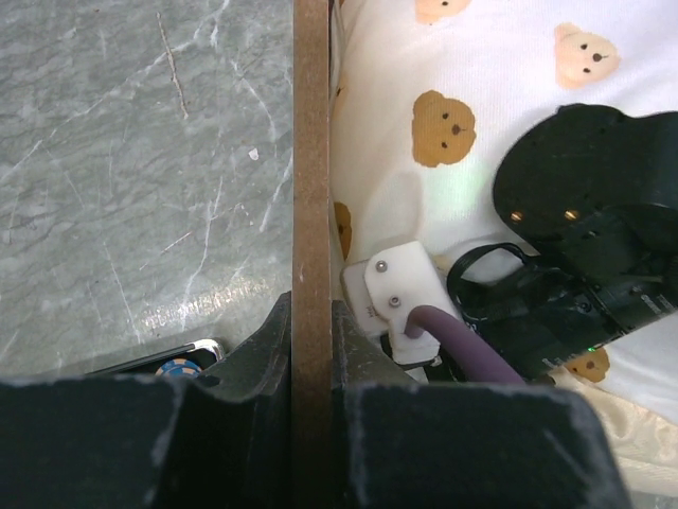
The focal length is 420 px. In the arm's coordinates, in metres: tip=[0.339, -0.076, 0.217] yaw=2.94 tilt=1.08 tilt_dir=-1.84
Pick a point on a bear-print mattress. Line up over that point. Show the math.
Bear-print mattress: pixel (441, 82)
Going straight down, the gripper lands at: (298, 323)
Error right in the image ≈ 0.059 m
Error up in the image ≈ 0.113 m
Image right, in the arm's axes = (cos(yaw), sin(yaw)) = (cos(2.94), sin(2.94)) = (-0.980, 0.200)
Image up, in the arm's axes = (-sin(yaw), cos(yaw)) = (-0.200, -0.980)
Move = error right × image right + error up × image up = 0.059 × (-0.980, 0.200) + 0.113 × (-0.200, -0.980) = (-0.080, -0.099) m
Target = tip + move = (0.339, -0.076) + (-0.080, -0.099) = (0.259, -0.175) m
Distance to move = √((-0.080)² + (-0.099)²) = 0.127 m
Lined up to begin with (within 0.02 m)? 0.127 ≥ 0.02, so no
